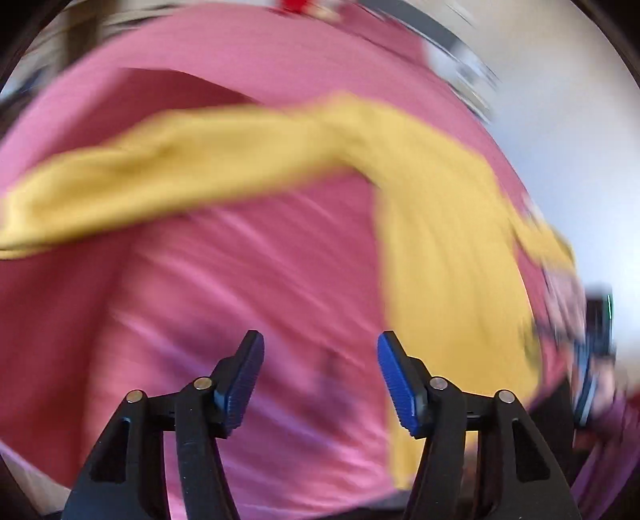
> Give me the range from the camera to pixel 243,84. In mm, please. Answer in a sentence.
Pixel 243,84 has a depth from the camera of 326 millimetres.
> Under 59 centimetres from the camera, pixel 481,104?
No
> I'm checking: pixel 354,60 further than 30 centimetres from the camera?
Yes
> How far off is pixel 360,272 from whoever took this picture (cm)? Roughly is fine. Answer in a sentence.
The z-distance from the camera to pixel 360,272 is 25 centimetres.
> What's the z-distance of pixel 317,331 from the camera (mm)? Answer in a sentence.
From where the picture was taken, pixel 317,331 is about 217 millimetres away.
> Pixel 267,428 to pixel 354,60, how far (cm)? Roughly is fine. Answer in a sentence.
Pixel 354,60 lies at a distance from pixel 267,428 of about 96 centimetres.
